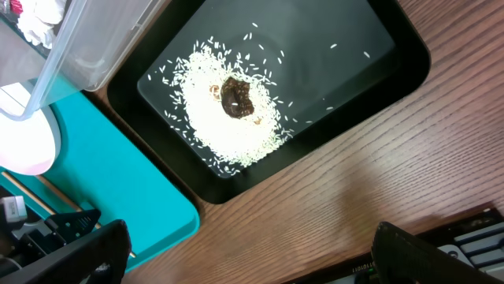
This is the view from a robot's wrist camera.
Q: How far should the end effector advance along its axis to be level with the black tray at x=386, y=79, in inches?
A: 6.7 in
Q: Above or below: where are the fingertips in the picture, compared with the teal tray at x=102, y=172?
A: below
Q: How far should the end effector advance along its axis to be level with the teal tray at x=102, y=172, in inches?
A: 10.5 in
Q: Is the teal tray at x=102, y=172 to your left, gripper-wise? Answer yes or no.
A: yes
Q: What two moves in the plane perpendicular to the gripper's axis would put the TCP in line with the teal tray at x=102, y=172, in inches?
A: left 9.1 in and down 5.4 in
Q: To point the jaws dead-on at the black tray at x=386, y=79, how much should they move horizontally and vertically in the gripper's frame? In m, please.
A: right 0.127 m and up 0.025 m
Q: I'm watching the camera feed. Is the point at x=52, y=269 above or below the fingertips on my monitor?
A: below
